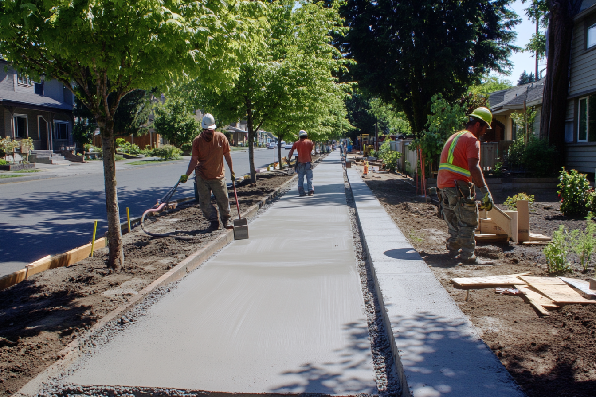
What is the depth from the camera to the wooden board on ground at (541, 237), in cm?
659.0
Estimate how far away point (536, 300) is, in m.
3.94
